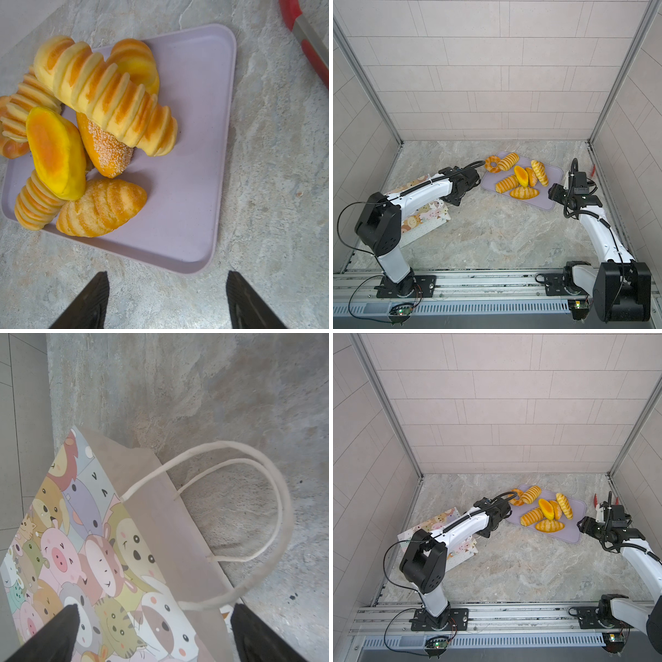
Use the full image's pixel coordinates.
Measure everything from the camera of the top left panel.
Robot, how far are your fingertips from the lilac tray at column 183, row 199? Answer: ~0.128 m
